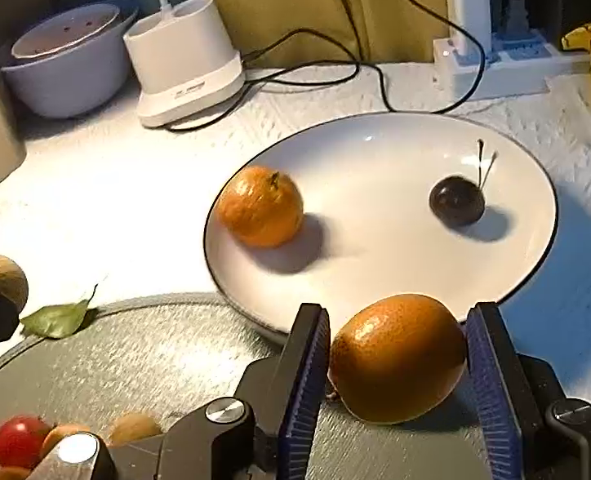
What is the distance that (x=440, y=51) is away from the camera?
0.376m

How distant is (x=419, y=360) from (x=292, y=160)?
0.207 meters

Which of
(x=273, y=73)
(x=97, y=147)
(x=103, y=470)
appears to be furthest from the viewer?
(x=273, y=73)

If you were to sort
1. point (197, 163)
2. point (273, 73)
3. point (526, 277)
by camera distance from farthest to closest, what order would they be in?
1. point (273, 73)
2. point (197, 163)
3. point (526, 277)

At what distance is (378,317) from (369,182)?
182mm

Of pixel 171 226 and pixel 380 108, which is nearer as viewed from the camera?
pixel 171 226

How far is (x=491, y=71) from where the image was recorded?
0.337 m

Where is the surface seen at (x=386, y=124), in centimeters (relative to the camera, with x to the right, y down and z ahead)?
(5.7, -7.3, 30.7)

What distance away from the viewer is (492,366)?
9.3 cm

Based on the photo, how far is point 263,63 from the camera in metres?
0.468

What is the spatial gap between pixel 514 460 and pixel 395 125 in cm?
26.0

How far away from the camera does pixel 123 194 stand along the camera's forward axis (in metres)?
0.356

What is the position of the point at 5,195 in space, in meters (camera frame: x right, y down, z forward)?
(-0.257, -0.030, 0.387)

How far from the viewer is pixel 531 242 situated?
21.5 centimetres

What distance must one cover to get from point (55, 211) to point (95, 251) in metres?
0.074

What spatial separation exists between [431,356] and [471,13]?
306mm

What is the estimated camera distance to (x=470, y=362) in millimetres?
111

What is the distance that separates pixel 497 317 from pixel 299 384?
0.048 m

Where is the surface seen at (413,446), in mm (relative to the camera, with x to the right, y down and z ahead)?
(42, 81, 181)

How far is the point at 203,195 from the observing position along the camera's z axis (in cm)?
33.6

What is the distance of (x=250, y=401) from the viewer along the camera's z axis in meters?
0.091

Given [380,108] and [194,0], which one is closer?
[380,108]

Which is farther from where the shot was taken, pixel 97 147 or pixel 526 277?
pixel 97 147
